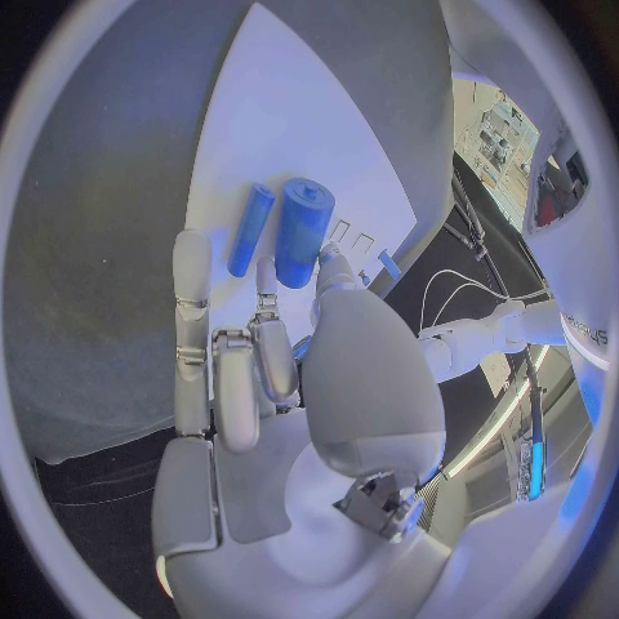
Query: The point at (413,227) vs the point at (347,210): how much deeper into the scene is the first?
Result: about 162 mm
Query: Say the depth of the point at (406,134).
Result: about 120 mm
Query: Tell me if the point at (436,227) is nearer to the camera than 300 mm. (Y/N)
Result: N
Query: Compared with the point at (406,303), is the point at (427,148) farther from the camera? (Y/N)
Result: N
